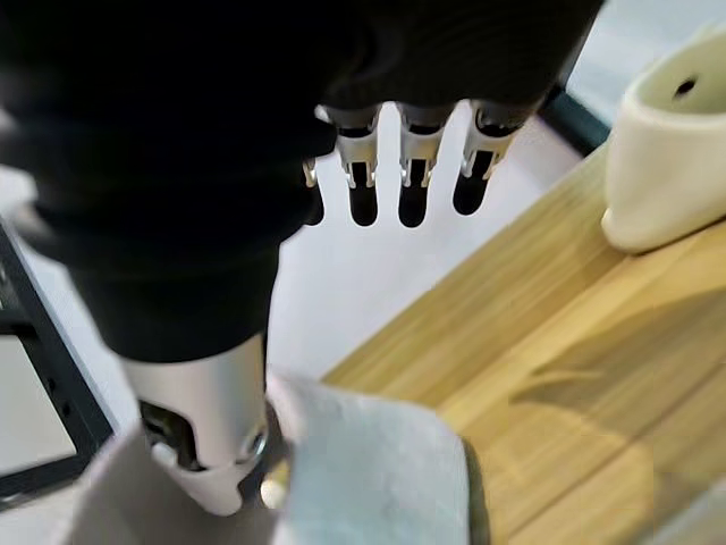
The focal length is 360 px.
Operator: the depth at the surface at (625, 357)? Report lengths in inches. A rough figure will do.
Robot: 5 inches
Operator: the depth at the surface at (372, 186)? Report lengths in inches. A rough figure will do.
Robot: 6 inches
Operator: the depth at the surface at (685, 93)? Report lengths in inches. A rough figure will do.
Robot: 7 inches
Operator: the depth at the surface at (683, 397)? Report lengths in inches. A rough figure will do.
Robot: 3 inches
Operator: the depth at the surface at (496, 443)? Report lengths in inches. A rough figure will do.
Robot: 6 inches
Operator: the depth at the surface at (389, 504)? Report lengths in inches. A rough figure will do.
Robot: 4 inches
